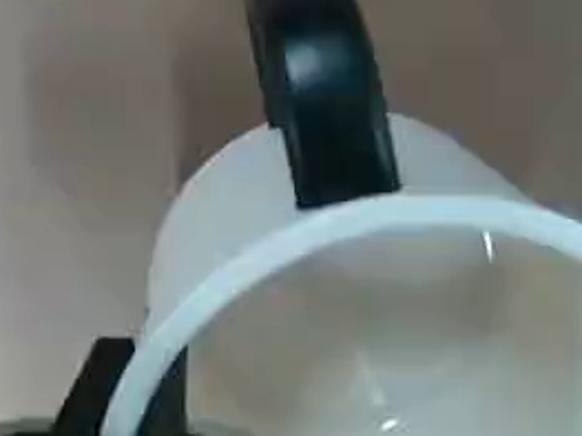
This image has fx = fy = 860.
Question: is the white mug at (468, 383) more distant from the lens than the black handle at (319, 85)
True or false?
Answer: true

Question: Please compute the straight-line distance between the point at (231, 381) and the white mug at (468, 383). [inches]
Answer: 2.0 inches

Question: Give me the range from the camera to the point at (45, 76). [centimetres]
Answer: 22.1 centimetres

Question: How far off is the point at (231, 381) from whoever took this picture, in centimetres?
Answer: 20.3 centimetres

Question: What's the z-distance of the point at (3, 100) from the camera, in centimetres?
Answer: 22.3 centimetres

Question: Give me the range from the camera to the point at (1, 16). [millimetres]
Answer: 215 millimetres

